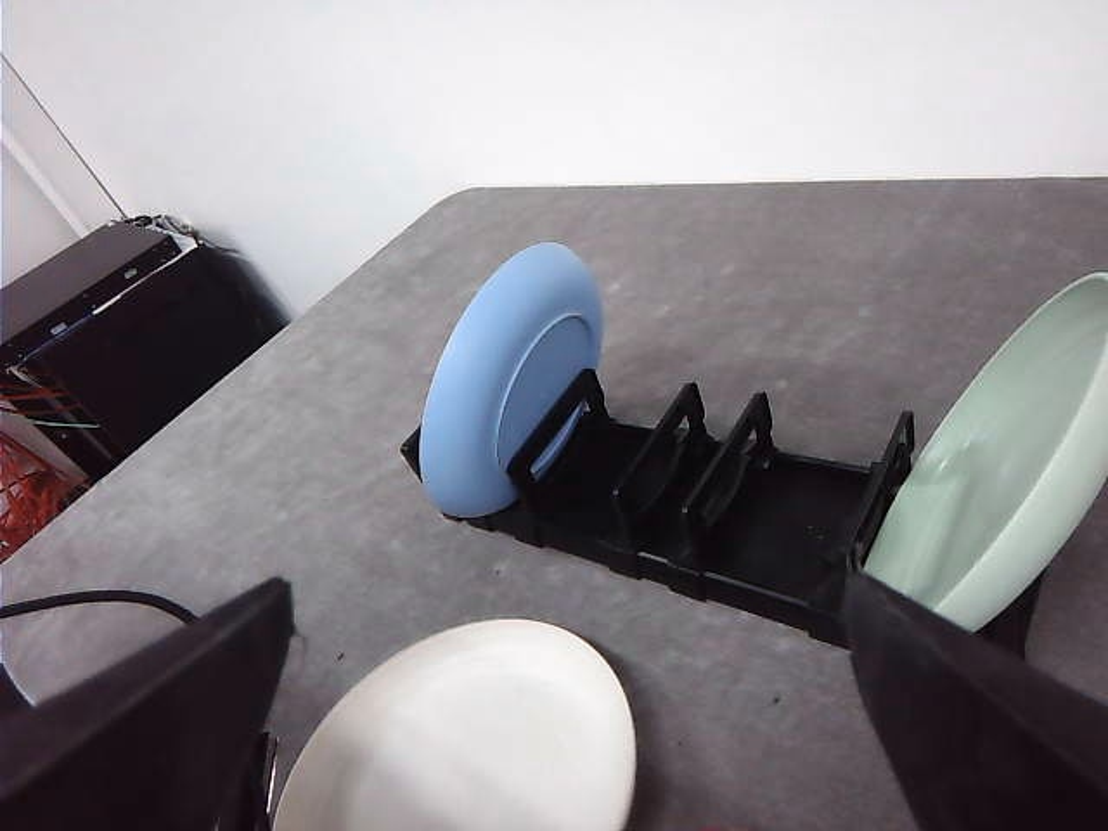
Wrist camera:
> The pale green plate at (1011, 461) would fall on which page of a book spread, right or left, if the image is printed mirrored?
left
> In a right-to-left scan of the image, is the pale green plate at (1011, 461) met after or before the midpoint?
before
